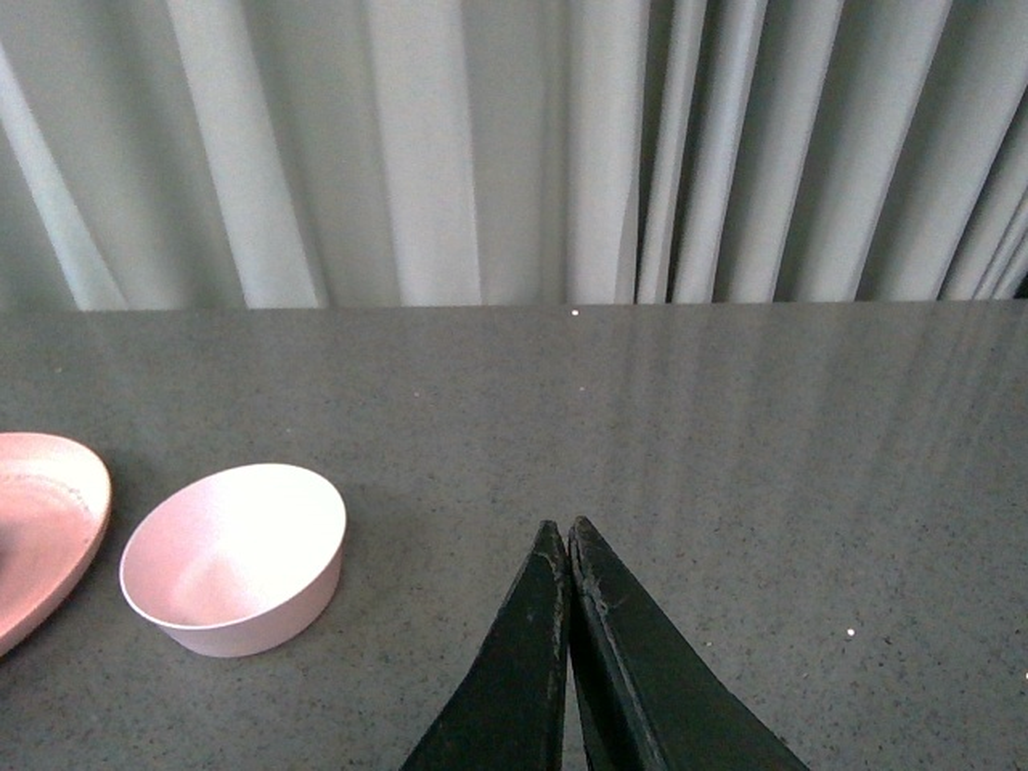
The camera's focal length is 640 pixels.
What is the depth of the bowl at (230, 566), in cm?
36.0
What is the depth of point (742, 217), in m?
0.647
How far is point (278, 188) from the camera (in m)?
0.638
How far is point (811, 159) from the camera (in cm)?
61.8
